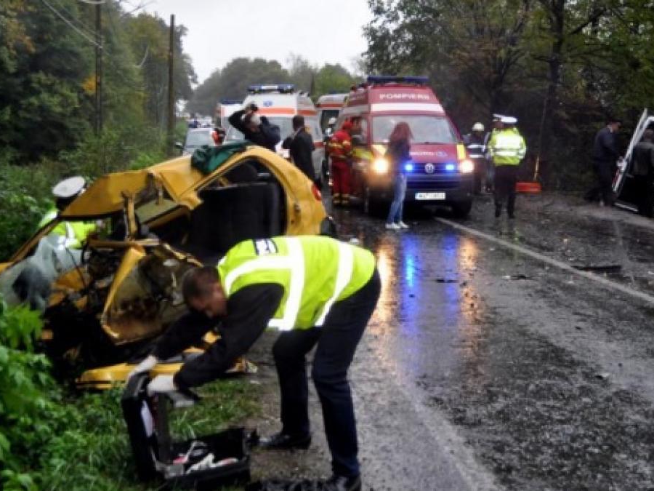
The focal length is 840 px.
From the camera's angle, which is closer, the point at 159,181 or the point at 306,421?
the point at 306,421

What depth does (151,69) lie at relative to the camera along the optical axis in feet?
238

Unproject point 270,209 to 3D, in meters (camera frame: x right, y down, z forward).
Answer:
(-0.52, -0.33, 7.87)

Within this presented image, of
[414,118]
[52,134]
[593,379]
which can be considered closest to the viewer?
[593,379]

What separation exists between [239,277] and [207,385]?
2201mm

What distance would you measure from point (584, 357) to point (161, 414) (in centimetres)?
373

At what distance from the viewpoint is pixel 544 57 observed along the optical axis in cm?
2160

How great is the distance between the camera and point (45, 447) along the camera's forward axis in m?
4.50

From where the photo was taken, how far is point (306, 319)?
4.32m

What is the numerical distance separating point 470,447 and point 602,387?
4.99 ft

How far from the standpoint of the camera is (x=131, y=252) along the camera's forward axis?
6233 mm

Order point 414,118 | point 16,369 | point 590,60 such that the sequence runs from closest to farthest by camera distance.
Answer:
1. point 16,369
2. point 414,118
3. point 590,60

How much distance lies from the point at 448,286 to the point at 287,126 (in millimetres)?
15046

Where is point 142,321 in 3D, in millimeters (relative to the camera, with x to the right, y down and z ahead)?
(-1357, 560, 6231)

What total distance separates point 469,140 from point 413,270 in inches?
383

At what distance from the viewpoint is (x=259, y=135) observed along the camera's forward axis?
1325 cm

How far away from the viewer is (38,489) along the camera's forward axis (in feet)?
12.7

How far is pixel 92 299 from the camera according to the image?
631cm

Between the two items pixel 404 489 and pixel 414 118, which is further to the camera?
pixel 414 118

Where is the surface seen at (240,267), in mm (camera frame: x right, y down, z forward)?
(-405, 102, 3978)

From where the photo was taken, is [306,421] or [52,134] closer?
[306,421]

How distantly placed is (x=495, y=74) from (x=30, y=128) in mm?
14470

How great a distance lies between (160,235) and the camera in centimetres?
753
